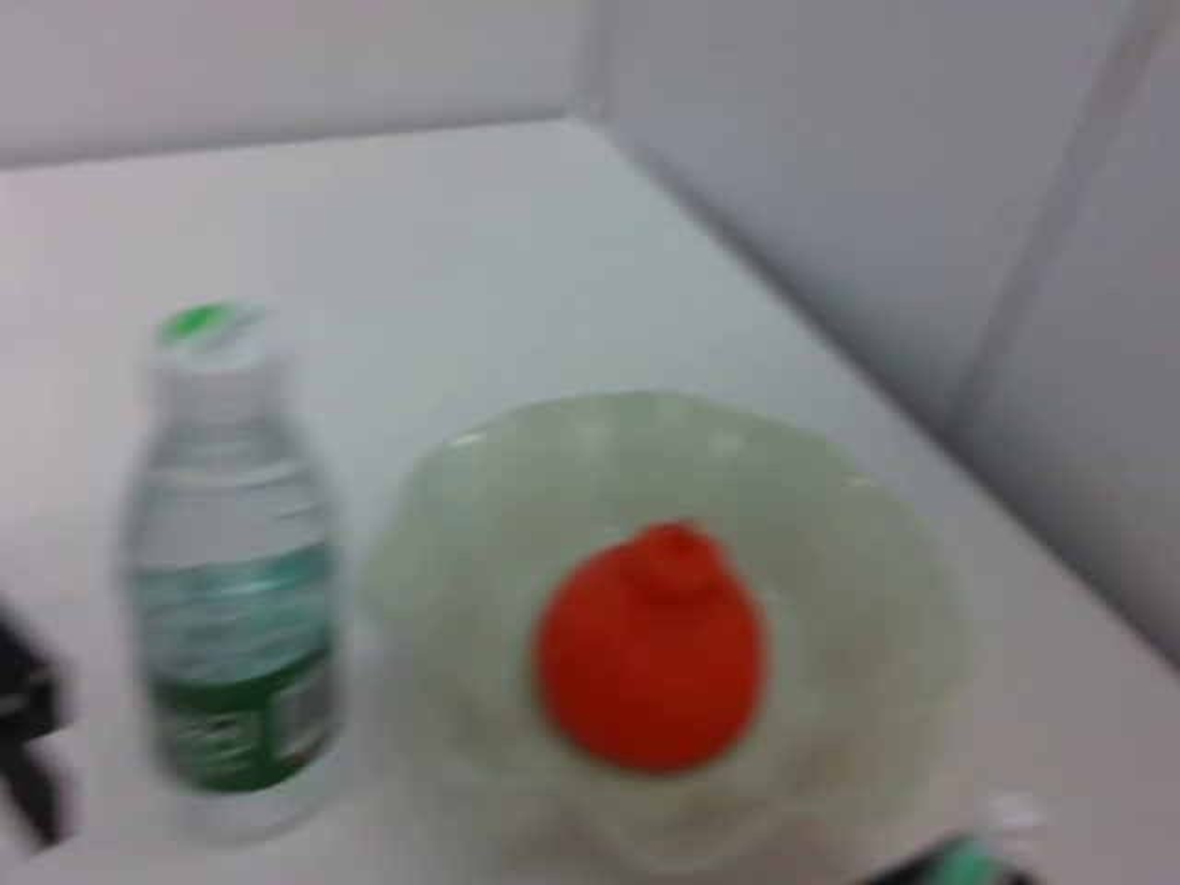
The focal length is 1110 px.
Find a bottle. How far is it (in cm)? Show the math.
Position in the image: (231, 552)
Edges: (126, 573), (334, 571)
Size in the image = √((334 − 126)² + (573 − 571)²) = 208 px
Real size ≈ 5.4 cm
Depth = focal length × real size / size in the image = 1110 × 5.4 / 208 = 28.8 cm
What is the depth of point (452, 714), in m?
0.41
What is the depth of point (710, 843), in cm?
37.8
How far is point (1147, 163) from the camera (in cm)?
46.5
